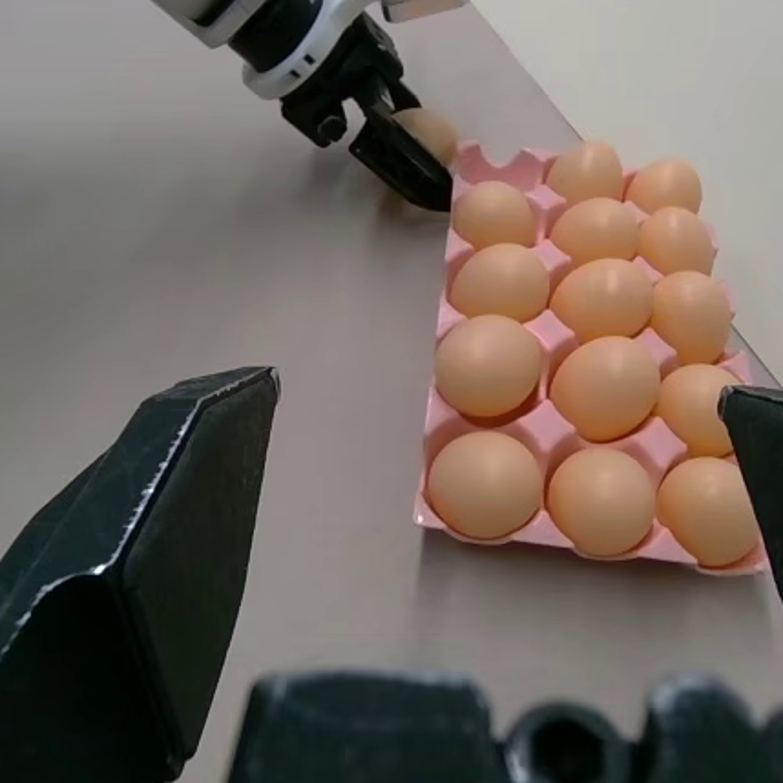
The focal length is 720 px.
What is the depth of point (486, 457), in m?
0.262
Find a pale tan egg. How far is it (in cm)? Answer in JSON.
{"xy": [605, 386], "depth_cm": 28.9}
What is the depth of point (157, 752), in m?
0.066
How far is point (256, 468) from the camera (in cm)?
9.3
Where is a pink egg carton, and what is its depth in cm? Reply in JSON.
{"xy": [537, 422], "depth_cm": 28.4}
